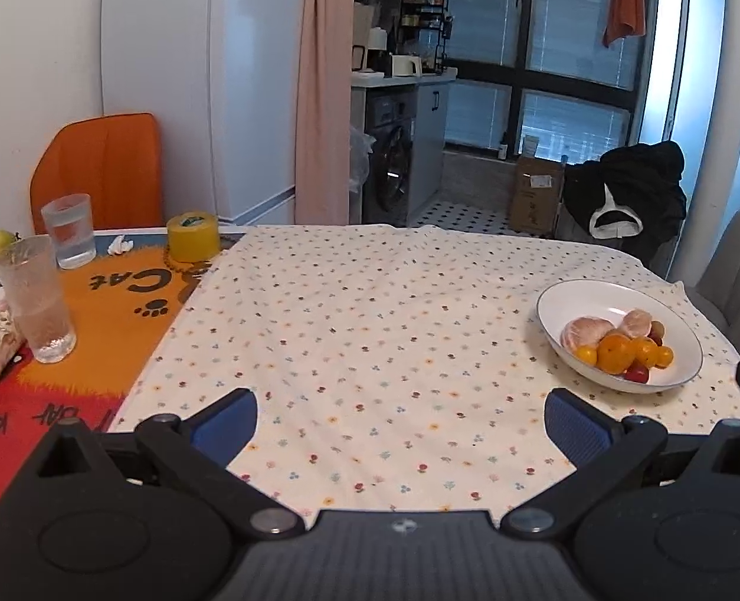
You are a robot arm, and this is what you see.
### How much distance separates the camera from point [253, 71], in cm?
Roughly 102.3 centimeters from the viewpoint.

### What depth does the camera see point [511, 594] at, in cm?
4.4 centimeters.

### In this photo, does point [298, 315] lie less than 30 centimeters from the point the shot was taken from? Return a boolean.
False

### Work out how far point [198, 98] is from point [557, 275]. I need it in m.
approx 0.939 meters

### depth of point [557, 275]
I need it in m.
0.608 meters, roughly.

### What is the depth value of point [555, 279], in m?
Estimated at 0.590 meters.

